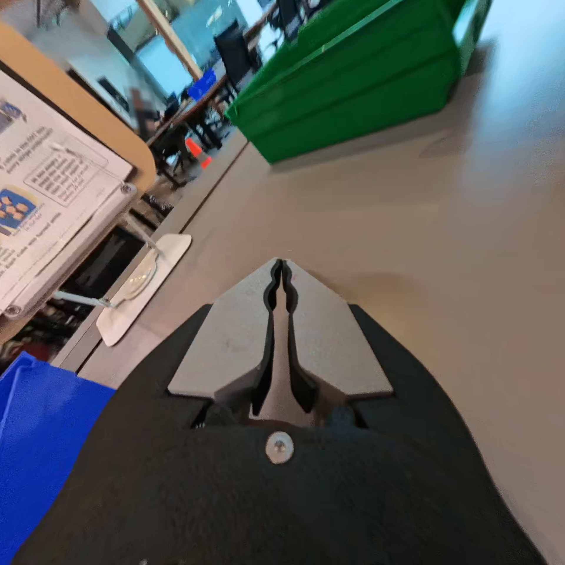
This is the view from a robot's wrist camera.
Is the spot at pixel column 359, row 409 less than 4 centimetres away from where the picture was taken? (Y/N)
N

Estimate the depth separation of the spot at pixel column 97, row 140 relative to the green bin @ column 351, row 91. Report lengths in cm. Leave out the unit.
5.4

How far away from the viewer does the spot at pixel column 36, row 363 sit in cm? Leave out the unit.
23.5

Determine whether the spot at pixel column 221, row 176 or the spot at pixel column 219, row 237 is closer to the camera.
spot at pixel column 219, row 237

Is the spot at pixel column 432, row 151 further back in the scene than the spot at pixel column 299, row 57? (Y/N)
N

Please estimate how far the spot at pixel column 432, row 151 lies from the green bin @ column 351, row 91. Report lengths in cm. Leave out the unit.
11.4

